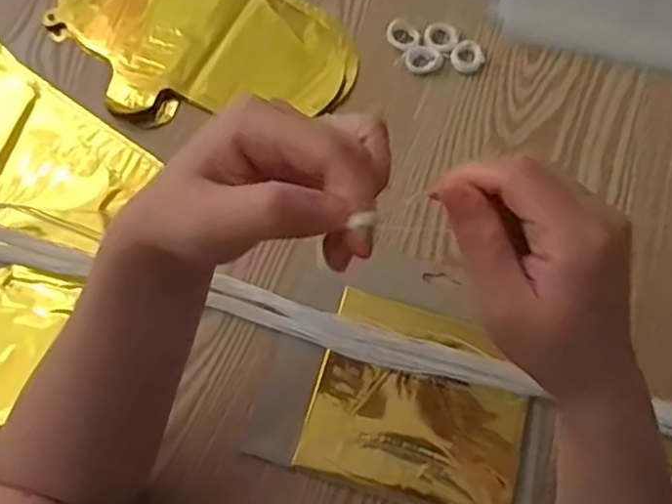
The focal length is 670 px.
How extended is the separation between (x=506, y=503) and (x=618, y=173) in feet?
0.843

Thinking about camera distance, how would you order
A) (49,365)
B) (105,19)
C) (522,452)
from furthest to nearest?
(105,19) > (522,452) > (49,365)

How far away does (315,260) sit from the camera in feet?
1.588

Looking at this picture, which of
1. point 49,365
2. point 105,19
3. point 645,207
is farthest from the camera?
point 105,19

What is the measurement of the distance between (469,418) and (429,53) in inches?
11.21

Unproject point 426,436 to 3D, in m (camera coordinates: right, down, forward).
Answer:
(0.061, 0.123, 0.441)

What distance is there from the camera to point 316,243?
1.578 feet

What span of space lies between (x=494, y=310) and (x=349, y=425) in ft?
0.746

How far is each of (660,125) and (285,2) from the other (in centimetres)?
31.6

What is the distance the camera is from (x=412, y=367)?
17.91 inches

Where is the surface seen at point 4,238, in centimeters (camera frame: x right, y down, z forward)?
(-24.4, -0.9, 50.5)

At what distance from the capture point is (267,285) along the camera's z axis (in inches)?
19.05

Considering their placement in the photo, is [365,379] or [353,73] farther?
[353,73]

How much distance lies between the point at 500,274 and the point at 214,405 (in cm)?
27.2

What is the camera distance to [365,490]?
432 mm

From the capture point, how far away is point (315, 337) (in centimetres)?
46.0

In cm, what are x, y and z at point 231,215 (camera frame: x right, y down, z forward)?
(-3.6, -1.2, 23.3)

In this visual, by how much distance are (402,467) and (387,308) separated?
10.7 cm

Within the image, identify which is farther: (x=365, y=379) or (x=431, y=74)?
(x=431, y=74)

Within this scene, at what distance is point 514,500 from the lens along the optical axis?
42.1 cm

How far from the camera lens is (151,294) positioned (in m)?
0.288

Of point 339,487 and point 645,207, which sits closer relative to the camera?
point 339,487

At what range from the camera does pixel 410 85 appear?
530 millimetres
